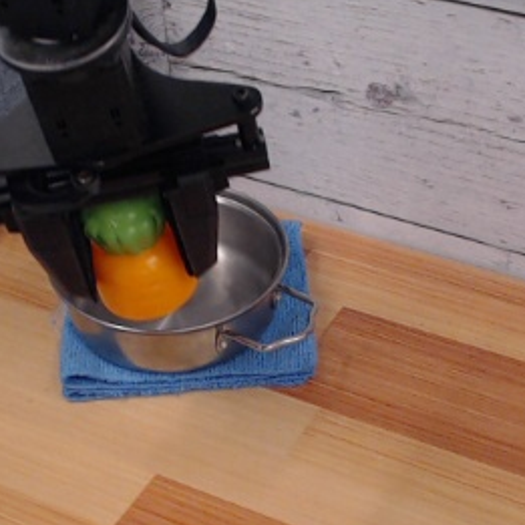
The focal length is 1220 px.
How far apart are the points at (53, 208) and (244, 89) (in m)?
0.071
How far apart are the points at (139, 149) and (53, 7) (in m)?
0.060
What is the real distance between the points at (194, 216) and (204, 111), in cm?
3.6
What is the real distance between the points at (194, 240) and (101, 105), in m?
0.066
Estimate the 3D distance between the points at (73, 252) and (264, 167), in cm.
6.9
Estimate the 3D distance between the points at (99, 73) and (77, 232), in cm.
8.5
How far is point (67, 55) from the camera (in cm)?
33.2
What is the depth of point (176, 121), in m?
0.378
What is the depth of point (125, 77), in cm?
35.2
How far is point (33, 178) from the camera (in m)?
0.387
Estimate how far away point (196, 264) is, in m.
0.423
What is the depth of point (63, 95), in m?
0.351
